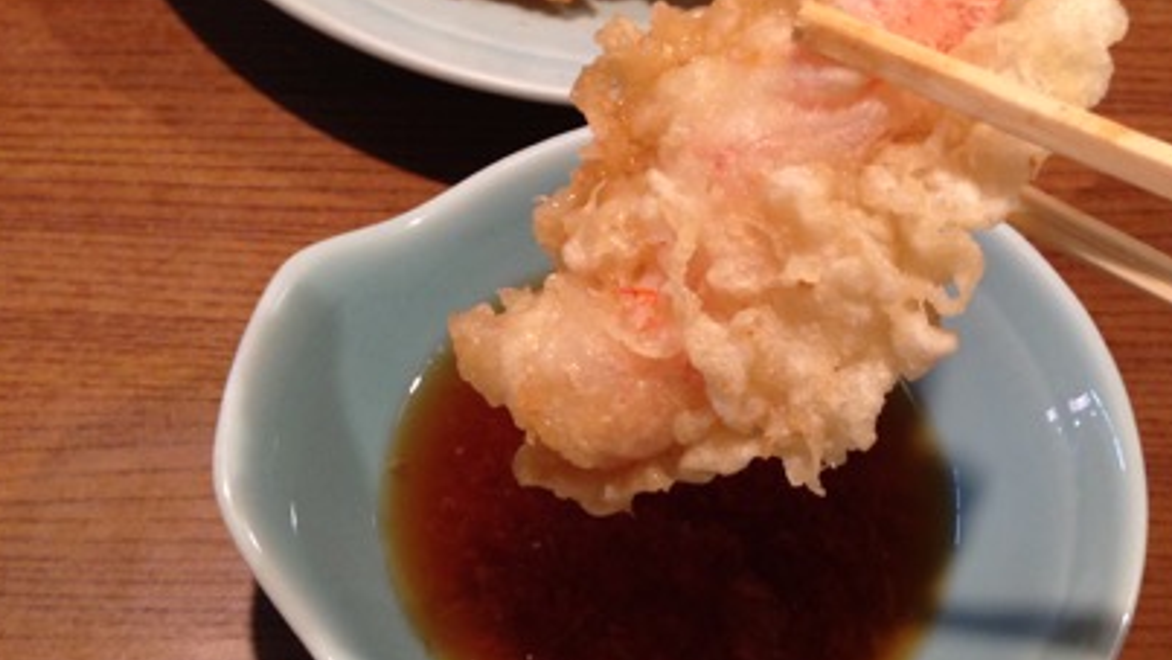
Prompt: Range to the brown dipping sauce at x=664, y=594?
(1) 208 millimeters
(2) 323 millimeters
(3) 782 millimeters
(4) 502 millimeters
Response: 2

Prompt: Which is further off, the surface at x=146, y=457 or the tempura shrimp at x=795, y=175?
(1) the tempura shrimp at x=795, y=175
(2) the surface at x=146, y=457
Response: 2

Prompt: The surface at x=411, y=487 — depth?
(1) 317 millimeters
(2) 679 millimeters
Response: 1

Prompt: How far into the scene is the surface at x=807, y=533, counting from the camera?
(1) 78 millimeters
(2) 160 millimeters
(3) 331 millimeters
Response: 3

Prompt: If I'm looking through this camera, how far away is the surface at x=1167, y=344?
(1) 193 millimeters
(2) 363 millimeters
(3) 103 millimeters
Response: 2

